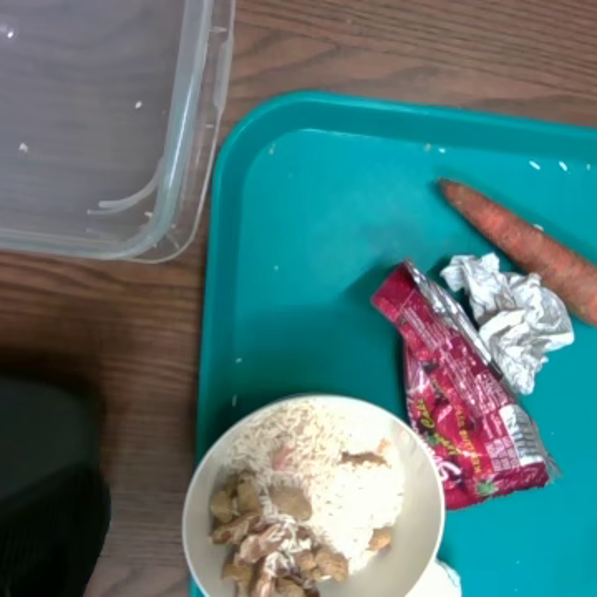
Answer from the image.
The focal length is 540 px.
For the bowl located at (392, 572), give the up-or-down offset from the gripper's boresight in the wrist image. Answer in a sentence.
In the gripper frame, the bowl located at (392, 572)'s up/down displacement from the approach line is 16.5 cm down.

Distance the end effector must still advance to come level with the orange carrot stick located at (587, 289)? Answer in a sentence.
To be level with the orange carrot stick, the gripper must still advance 18.3 cm.

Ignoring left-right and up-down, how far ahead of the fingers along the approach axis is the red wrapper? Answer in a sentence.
The along-axis distance from the fingertips to the red wrapper works out to 14.5 cm.

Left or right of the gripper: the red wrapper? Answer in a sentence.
Horizontally, the red wrapper is offset from the gripper to the right.

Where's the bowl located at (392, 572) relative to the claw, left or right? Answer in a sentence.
Compared with the jaws, the bowl located at (392, 572) is off to the right.

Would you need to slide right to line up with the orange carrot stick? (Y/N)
Y

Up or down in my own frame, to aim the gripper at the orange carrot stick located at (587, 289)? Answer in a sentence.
To aim directly at the orange carrot stick located at (587, 289), the end effector must shift, in its own frame, down.

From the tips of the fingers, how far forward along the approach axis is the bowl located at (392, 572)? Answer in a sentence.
Along where the gripper points, the separation between its tips and the bowl located at (392, 572) is 10.8 cm.

